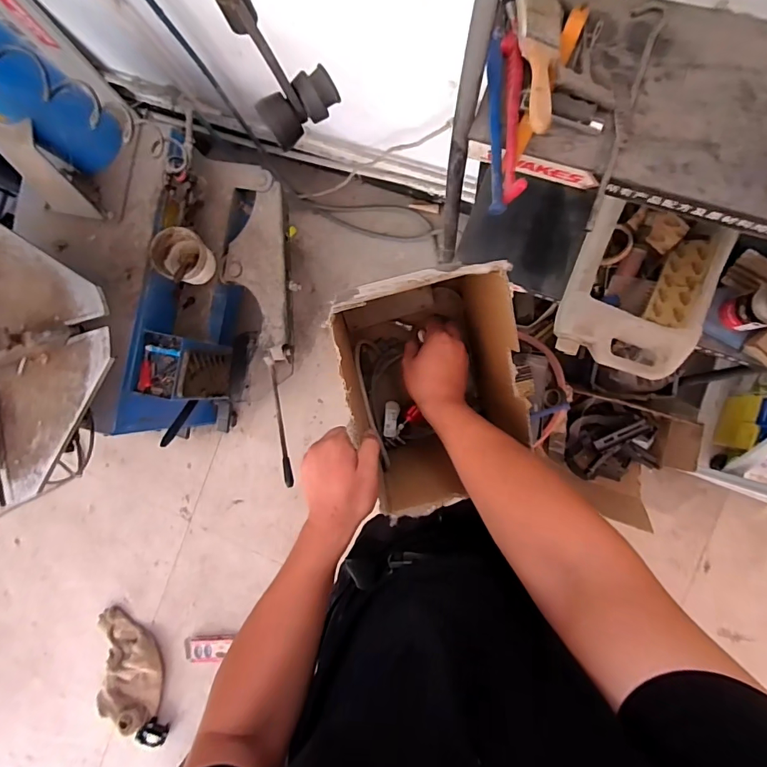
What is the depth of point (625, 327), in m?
0.716
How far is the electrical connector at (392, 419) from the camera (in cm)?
66.0
